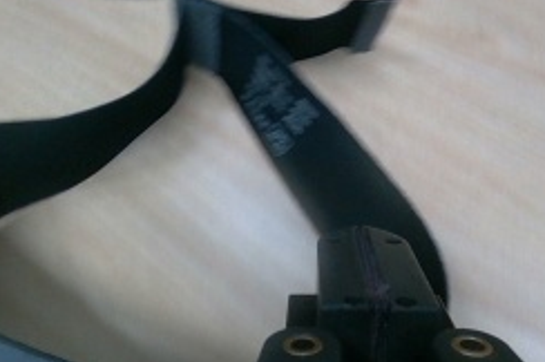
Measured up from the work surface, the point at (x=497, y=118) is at 0.0 inches.
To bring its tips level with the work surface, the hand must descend 1.7 inches.
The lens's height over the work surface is 5.7 inches.
